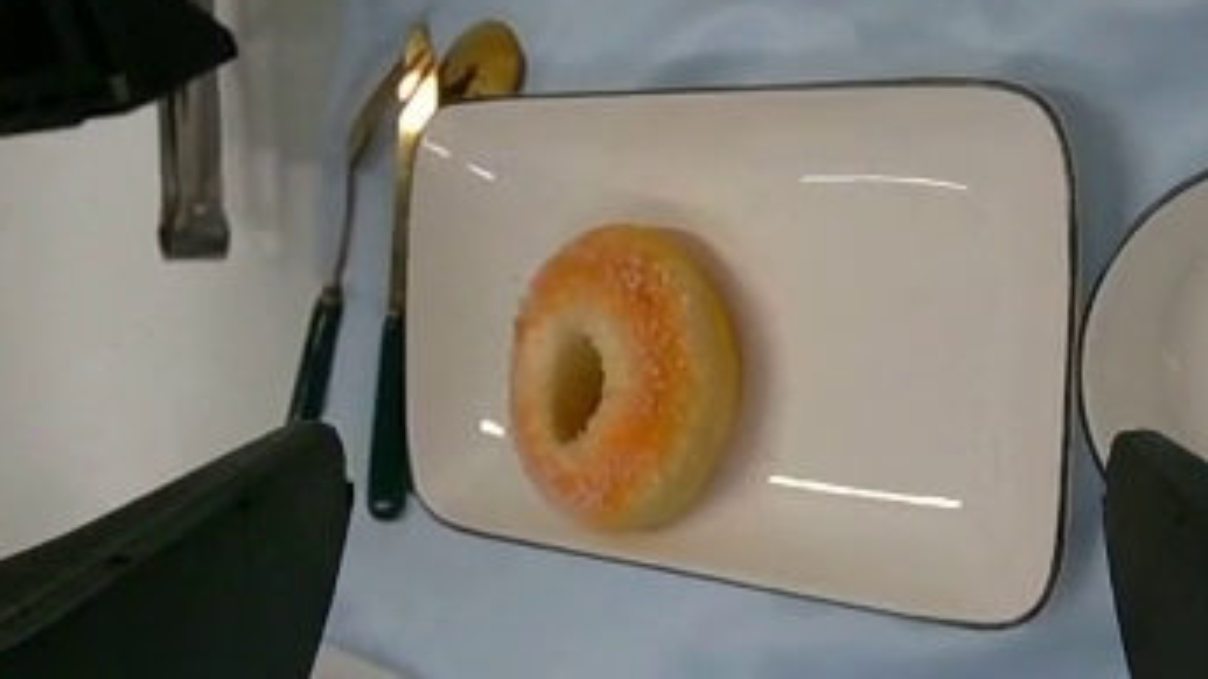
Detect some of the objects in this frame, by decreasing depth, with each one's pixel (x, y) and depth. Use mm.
- gold spoon: [484, 61]; 512 mm
- gold spoon: [488, 61]; 511 mm
- donut: [625, 355]; 430 mm
- white rectangular plate: [894, 260]; 405 mm

